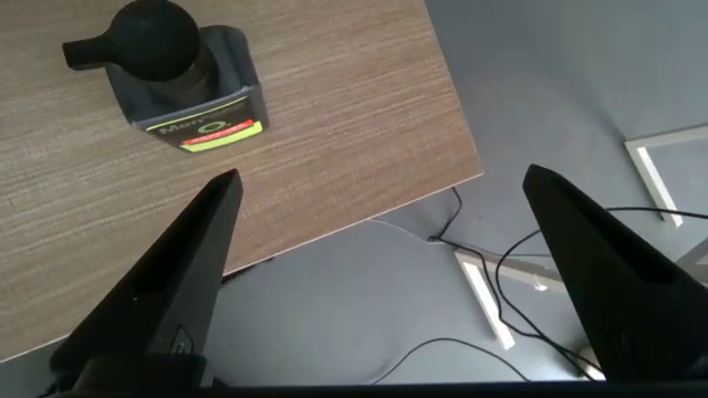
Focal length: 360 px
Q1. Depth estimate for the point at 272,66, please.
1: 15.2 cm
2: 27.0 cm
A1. 2

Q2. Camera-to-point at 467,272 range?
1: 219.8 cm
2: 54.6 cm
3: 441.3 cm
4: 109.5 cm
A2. 4

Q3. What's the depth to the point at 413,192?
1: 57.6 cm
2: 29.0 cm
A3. 2

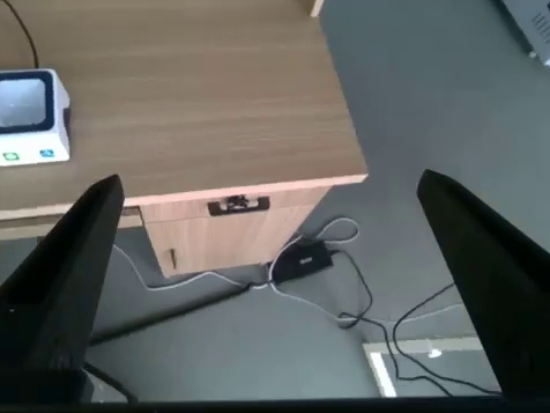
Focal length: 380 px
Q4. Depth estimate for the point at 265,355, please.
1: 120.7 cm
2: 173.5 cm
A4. 1

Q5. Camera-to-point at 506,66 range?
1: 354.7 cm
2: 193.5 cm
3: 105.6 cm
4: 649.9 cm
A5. 2

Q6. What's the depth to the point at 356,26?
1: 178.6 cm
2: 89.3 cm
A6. 1

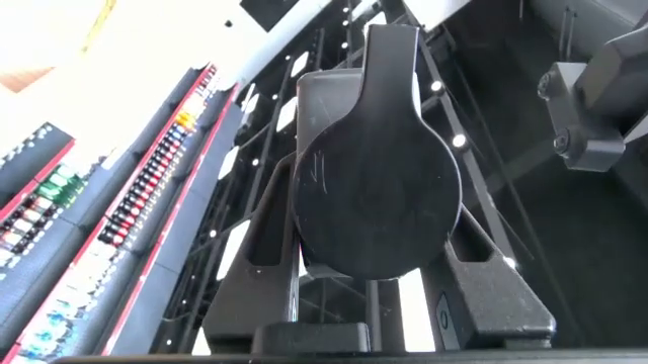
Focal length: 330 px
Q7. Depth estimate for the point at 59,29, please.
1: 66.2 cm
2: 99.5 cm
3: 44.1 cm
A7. 1

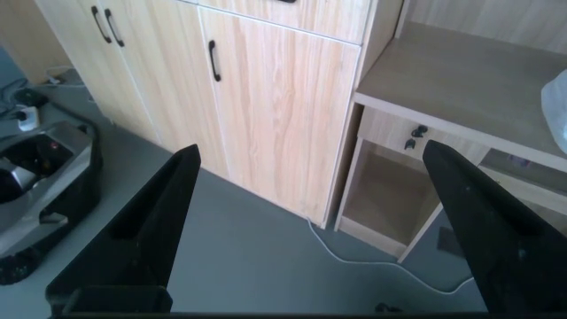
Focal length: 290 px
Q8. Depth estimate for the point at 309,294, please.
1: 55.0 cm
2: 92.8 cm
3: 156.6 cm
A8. 2

